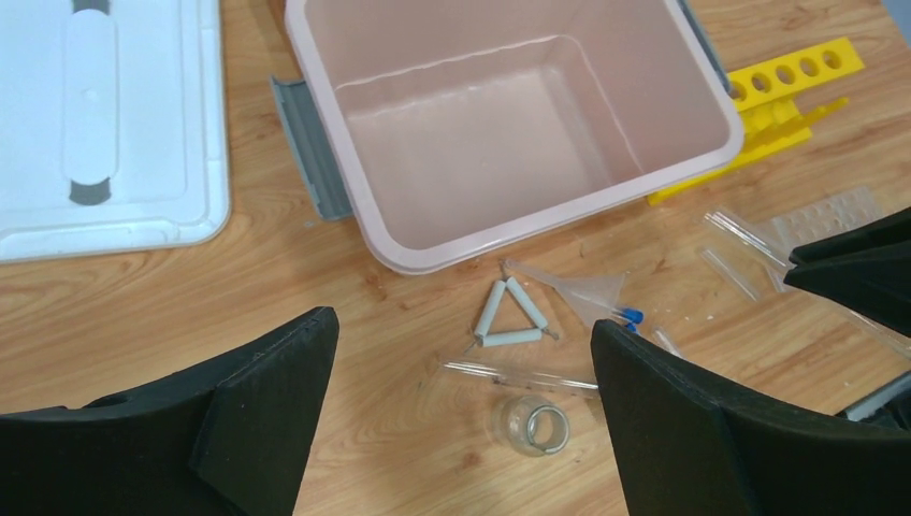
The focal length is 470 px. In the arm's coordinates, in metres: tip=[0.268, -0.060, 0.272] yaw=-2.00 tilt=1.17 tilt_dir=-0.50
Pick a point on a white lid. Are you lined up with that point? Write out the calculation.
White lid: pixel (115, 156)
Spot straight below the gripper: (413, 369)
Offset right in the image ≈ -0.262 m
Offset up in the image ≈ 0.167 m
Image right, in the arm's axes = (cos(yaw), sin(yaw)) = (cos(-2.00), sin(-2.00)) = (-0.416, -0.909)
Image up, in the arm's axes = (-sin(yaw), cos(yaw)) = (0.909, -0.416)
Move = offset right * image right + offset up * image up = -0.262 * (-0.416, -0.909) + 0.167 * (0.909, -0.416) = (0.261, 0.169) m
New position = tip + move = (0.268, -0.060) + (0.261, 0.169) = (0.529, 0.109) m
Distance to move = sqrt(0.261^2 + 0.169^2) = 0.311 m
Lined up (within 0.02 m)? 0.311 >= 0.02, so no
